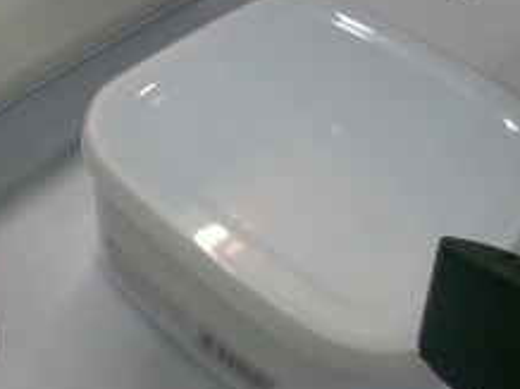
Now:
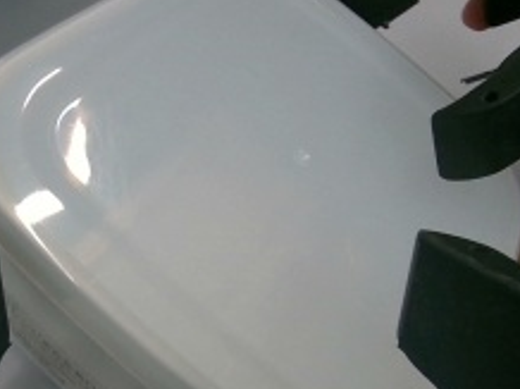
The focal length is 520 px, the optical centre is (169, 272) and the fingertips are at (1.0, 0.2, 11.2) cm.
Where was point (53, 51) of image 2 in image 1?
[153, 66]
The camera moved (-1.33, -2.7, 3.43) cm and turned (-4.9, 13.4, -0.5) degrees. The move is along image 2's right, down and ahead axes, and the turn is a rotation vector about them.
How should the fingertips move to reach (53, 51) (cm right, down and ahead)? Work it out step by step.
Same point in image 1: (153, 66)
Lens distortion: small
With the camera's turn undone = (153, 66) rotated by (4.9, -13.4, 0.5) degrees = (27, 3)
Shift in y = 3 - 51 = -48 px
Pixels from centre = 3 - 272 = -269 px
Depth = (focal length * move down - pixels from centre * move ahead) / shift = (520 * (-2.7) - (-269) * 3.43) / (-48) = (-1404 - (-922.67)) / (-48) = -481.33 / (-48) = 10.0 cm
Right of the camera = (x - centre x) * depth / focal length = (53 - 169) * 10.0 / 520 = -2.2 cm
Down from the camera = (y - centre y) * depth / focal length = (51 - 272) * 10.0 / 520 = -4.2 cm
From the fingertips = (right, down, depth) - fingertips = (-2.2, -4.2, 10.0) - (1.0, 0.2, 11.2) = (-3.2, -4.4, -1.2) cm
Between the fingers? no
